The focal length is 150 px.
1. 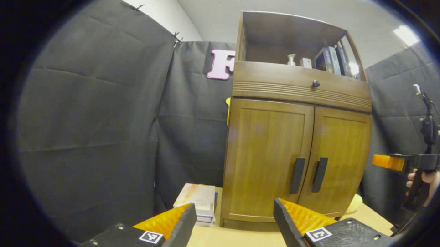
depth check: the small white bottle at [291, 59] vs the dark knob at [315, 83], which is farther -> the small white bottle
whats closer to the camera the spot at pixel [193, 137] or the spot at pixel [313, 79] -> the spot at pixel [313, 79]
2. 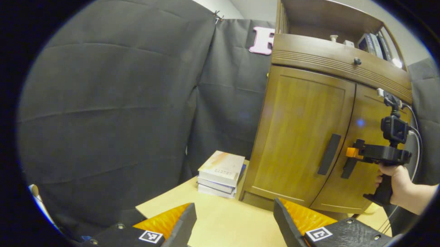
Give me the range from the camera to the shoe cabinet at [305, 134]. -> approximately 41.2 cm
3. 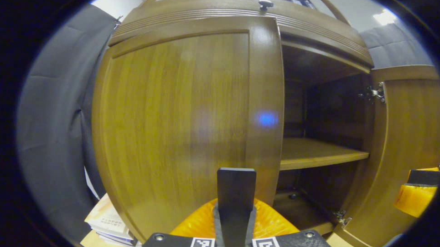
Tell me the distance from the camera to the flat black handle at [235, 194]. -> approximately 10.9 cm
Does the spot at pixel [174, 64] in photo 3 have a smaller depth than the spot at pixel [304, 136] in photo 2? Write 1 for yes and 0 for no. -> 1
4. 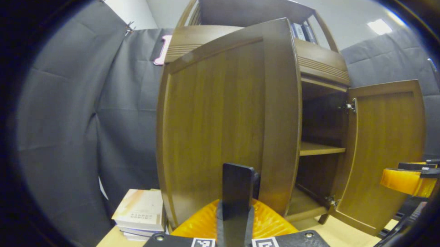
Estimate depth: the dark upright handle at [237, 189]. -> approximately 10.6 cm
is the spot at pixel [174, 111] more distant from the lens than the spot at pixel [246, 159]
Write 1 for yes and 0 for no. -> 1
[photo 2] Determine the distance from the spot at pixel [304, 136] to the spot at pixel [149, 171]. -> approximately 96.2 cm
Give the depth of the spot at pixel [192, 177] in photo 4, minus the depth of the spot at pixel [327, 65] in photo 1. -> -38.5 cm
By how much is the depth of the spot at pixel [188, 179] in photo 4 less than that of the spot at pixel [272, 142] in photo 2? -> 31.8 cm
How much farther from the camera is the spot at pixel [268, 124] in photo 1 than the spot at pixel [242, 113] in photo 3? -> 31.6 cm
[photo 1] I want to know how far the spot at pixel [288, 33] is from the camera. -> approximately 65.5 cm
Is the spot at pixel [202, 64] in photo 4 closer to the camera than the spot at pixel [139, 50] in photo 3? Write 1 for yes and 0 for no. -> 1
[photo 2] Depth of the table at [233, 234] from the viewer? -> approximately 38.4 cm
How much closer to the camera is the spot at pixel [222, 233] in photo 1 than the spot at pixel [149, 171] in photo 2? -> 40.8 cm
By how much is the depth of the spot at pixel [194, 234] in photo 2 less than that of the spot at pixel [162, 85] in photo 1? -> 75.4 cm
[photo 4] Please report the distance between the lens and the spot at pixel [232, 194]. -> approximately 10.7 cm
